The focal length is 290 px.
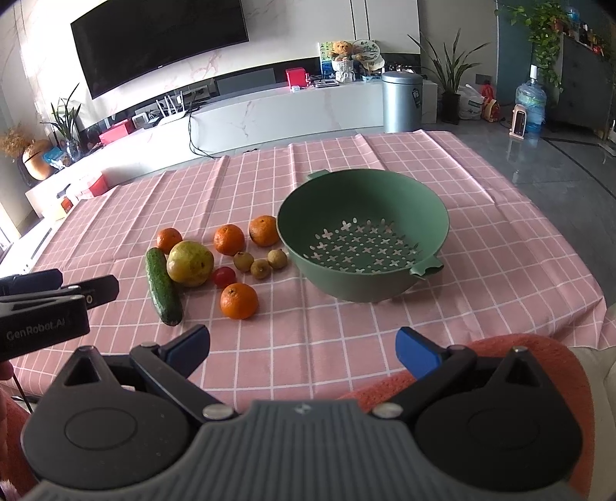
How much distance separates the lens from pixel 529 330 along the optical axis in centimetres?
25.1

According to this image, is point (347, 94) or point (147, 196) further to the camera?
point (347, 94)

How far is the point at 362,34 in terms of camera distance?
146.5 cm

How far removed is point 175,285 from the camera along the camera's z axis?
37.9 centimetres

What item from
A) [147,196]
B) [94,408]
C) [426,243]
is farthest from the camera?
[147,196]

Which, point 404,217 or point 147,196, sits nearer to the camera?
point 404,217

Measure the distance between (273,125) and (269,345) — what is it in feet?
5.479

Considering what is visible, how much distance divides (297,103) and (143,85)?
1128 mm

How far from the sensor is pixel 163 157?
67.03 inches

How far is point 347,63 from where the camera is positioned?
59.69 inches

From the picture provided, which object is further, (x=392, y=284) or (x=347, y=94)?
(x=347, y=94)

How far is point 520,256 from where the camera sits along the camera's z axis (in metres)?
0.326

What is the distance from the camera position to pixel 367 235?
1.311ft

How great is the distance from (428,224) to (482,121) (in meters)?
2.152

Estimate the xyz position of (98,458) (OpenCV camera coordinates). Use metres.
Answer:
(-0.039, 0.038, 0.034)

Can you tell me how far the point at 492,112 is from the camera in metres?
1.676

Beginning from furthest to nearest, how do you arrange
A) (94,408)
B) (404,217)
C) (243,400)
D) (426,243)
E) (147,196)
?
(147,196) > (404,217) > (426,243) > (243,400) > (94,408)

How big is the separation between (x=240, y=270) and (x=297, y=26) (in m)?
1.840

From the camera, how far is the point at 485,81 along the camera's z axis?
1.670 m

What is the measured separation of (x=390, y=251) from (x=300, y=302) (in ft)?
0.453

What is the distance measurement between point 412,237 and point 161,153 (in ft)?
6.061

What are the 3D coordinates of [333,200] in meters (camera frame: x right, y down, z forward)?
(0.040, -0.082, 0.394)

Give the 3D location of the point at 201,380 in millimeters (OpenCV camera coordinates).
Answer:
(-110, 129, 276)
